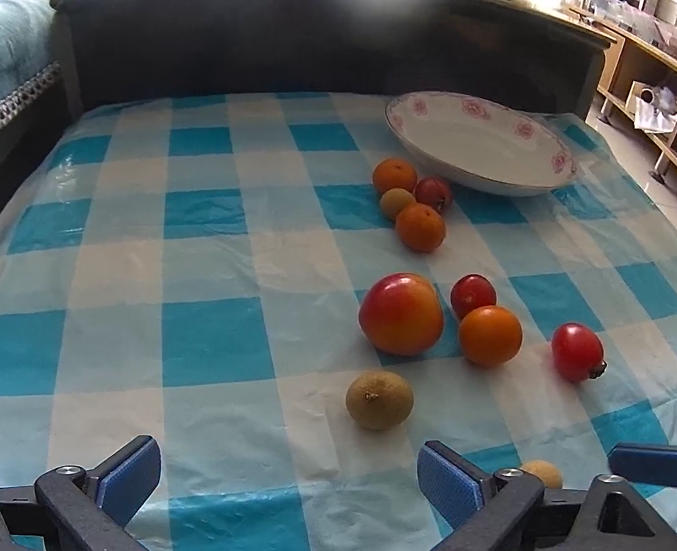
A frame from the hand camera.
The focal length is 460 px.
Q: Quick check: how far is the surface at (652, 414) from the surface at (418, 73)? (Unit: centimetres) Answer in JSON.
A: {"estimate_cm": 39.9}
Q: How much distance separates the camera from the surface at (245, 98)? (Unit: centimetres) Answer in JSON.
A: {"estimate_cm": 44.7}
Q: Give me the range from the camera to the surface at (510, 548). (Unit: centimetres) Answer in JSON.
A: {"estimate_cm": 7.0}
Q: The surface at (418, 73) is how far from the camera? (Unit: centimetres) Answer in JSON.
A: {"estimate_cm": 46.5}
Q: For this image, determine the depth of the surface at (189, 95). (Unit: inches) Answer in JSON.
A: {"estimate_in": 17.5}
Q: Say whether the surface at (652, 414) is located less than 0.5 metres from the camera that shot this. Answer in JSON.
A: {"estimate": true}
